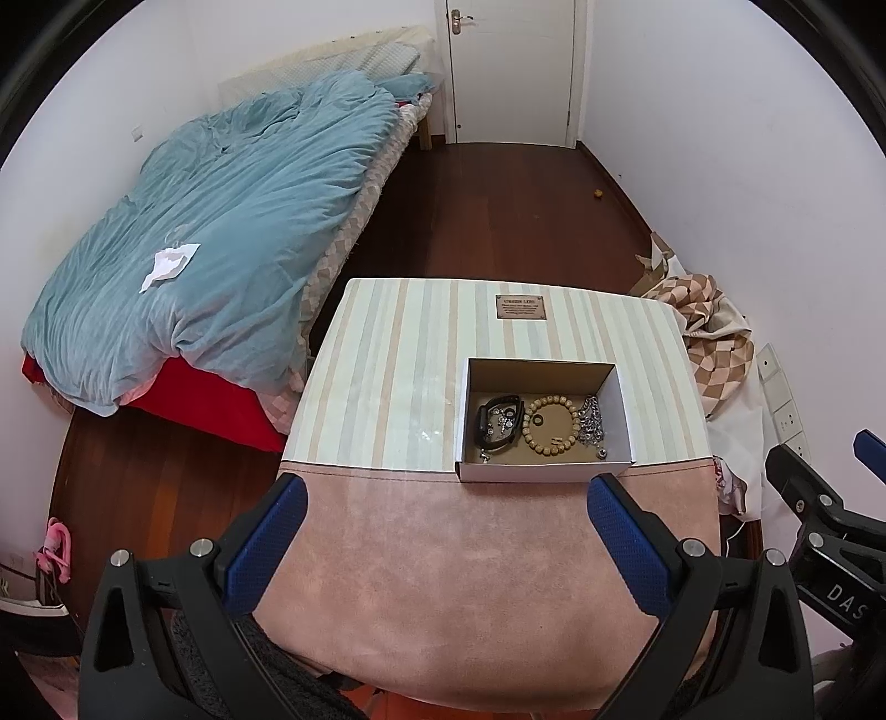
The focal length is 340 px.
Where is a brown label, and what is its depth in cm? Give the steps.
Pixel: (520, 306)
Edge pixels: (496, 307), (545, 307)
Apparent size = 545 - 496 = 49 px
Physical size ≈ 7.6 cm
Distance = focal length · physical size / apparent size = 340 · 7.6 / 49 = 52.7 cm
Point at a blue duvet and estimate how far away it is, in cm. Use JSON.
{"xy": [221, 221], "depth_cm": 43.8}
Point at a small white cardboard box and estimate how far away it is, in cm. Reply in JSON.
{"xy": [545, 471], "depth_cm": 31.6}
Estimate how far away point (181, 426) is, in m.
0.92
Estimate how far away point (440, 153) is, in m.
1.90
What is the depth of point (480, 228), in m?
1.37
